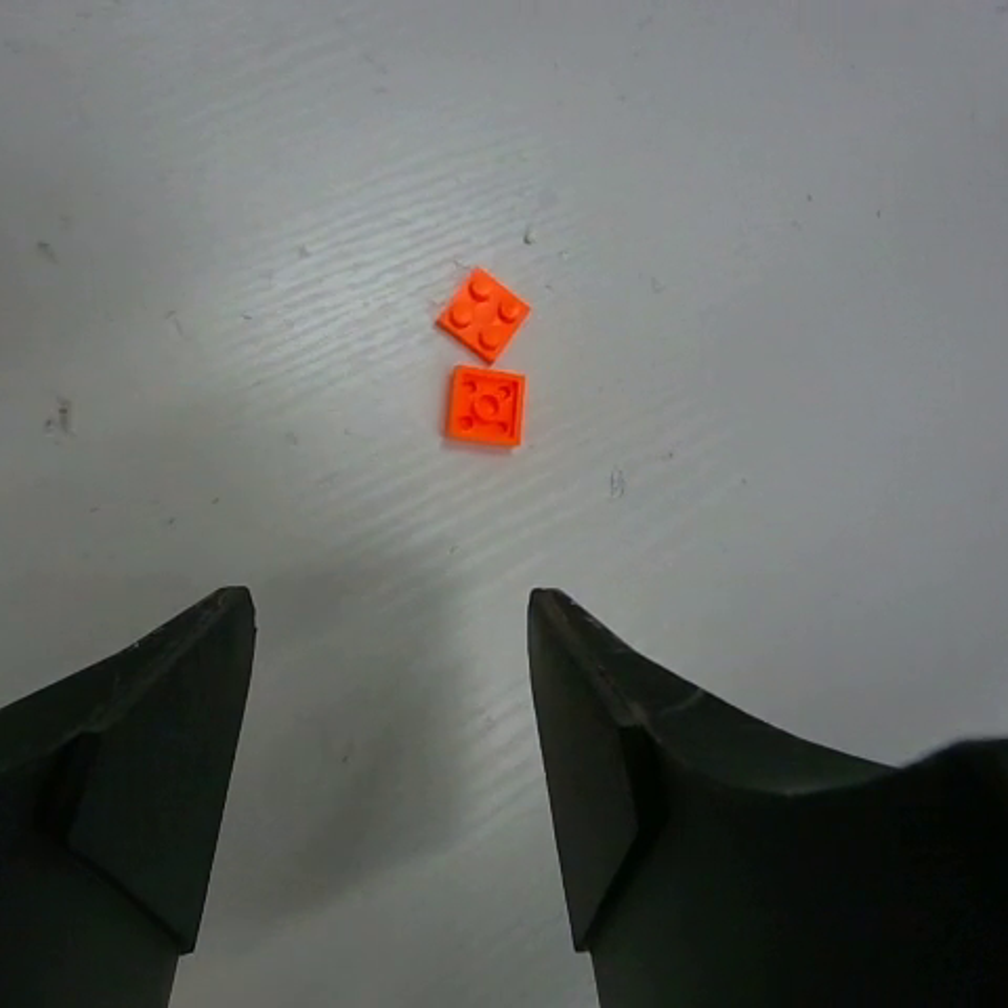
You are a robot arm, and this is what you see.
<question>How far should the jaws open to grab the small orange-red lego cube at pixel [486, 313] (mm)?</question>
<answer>15 millimeters.</answer>
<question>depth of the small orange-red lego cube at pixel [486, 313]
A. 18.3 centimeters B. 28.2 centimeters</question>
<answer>A</answer>
